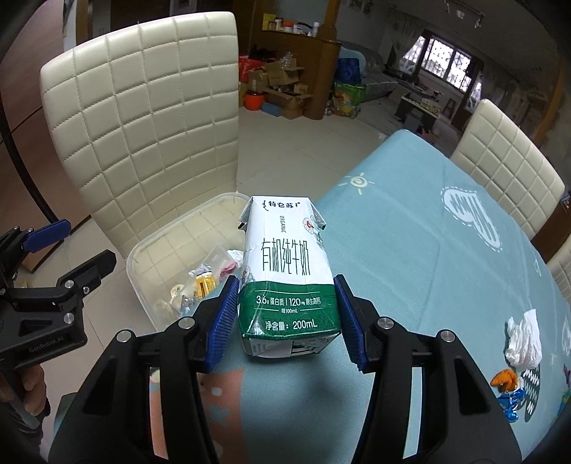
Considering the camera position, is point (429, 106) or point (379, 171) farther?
point (429, 106)

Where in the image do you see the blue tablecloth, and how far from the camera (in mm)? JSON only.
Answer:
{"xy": [410, 232], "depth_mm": 226}

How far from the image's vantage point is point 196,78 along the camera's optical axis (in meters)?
0.322

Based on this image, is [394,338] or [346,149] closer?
[394,338]

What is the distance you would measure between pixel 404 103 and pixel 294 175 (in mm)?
2306

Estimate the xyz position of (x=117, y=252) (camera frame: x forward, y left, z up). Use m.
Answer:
(0.920, 0.890, -0.126)

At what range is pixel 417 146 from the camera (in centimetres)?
38.5

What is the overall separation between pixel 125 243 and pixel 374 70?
16.036ft

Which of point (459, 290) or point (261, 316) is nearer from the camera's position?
point (261, 316)

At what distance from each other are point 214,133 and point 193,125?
0.195ft

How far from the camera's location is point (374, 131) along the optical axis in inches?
84.53

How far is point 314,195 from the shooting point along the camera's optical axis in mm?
1352

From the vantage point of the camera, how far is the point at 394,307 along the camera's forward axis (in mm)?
169

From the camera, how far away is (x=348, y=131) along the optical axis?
2005 mm

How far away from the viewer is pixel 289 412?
0.365 ft

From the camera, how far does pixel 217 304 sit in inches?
3.48

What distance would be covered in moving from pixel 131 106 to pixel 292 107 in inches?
74.57

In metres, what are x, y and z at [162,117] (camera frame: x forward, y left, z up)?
(0.330, 0.231, 0.210)
